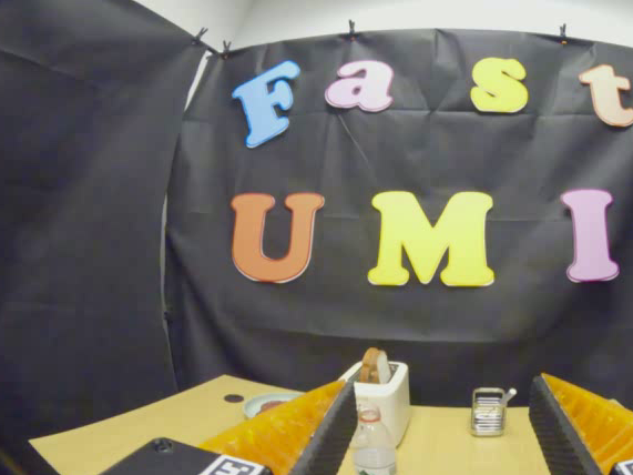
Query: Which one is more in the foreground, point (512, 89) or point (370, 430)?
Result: That would be point (370, 430).
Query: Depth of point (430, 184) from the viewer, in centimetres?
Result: I'd estimate 96.7 centimeters.
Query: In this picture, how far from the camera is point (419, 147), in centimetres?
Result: Estimated at 100.4 centimeters.
